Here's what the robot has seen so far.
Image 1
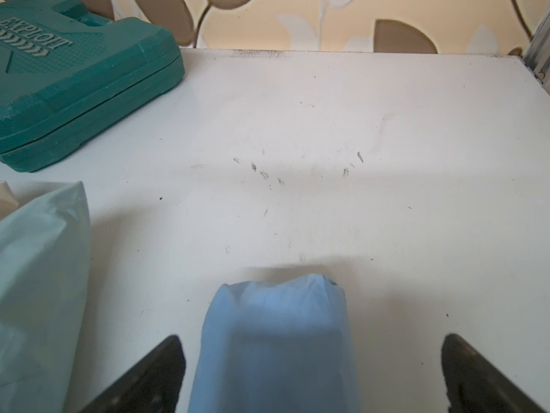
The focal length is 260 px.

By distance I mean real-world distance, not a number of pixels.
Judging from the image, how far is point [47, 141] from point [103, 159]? 4.1 cm
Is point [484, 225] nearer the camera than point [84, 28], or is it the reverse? Point [484, 225]
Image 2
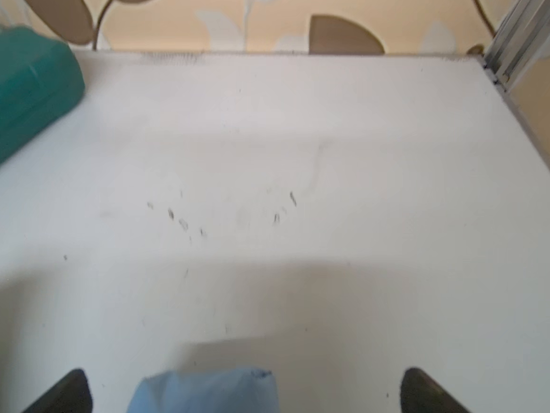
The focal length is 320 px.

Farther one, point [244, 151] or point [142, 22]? Point [142, 22]
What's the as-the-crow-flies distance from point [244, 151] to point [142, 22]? 23.6 cm
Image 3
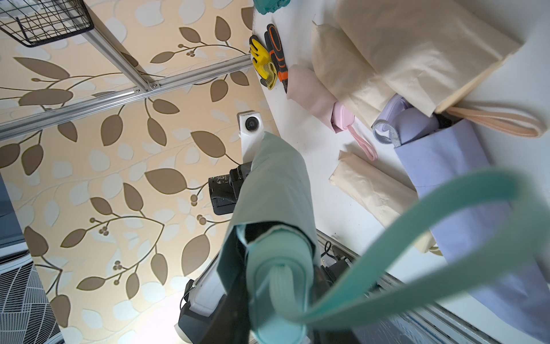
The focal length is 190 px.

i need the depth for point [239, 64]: 81.5 cm
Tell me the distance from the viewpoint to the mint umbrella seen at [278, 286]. 7.1 cm
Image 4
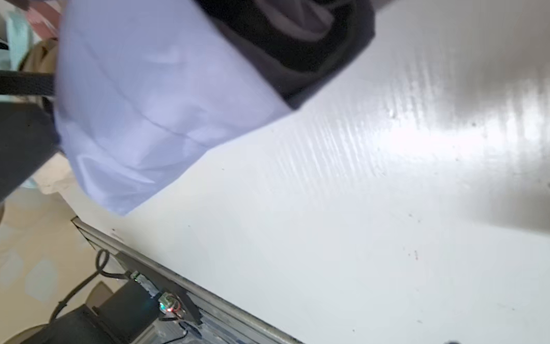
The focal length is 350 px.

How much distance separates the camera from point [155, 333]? 56.6 cm
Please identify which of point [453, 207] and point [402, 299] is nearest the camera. Point [453, 207]
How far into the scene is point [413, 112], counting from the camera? 9.8 cm
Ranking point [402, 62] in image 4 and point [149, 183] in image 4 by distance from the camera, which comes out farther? Point [149, 183] in image 4
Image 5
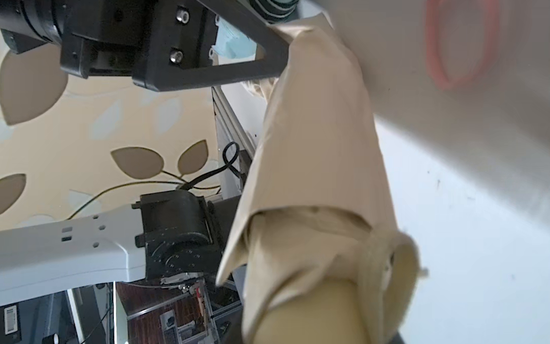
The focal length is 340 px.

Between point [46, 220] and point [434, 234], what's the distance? 79.2 cm
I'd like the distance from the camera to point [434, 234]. 15.5 cm
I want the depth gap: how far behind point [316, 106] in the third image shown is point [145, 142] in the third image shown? 44.0 cm
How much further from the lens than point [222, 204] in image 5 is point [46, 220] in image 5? 30.0 cm
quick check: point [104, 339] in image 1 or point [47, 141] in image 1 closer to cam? Point [104, 339] in image 1
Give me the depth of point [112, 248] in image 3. 73.6 cm
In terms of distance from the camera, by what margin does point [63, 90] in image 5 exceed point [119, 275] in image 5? 20.2 cm
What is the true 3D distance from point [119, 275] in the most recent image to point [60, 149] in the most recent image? 37.4 cm
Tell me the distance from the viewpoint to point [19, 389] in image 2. 16.4 cm
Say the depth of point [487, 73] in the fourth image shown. 7.7 cm
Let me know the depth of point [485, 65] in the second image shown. 39.7 cm
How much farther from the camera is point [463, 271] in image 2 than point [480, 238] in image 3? 8.1 cm
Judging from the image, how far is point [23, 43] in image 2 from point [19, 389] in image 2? 26.6 cm
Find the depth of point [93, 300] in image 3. 71.8 cm
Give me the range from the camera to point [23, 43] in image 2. 26.2 cm
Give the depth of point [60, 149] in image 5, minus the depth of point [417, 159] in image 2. 36.8 cm
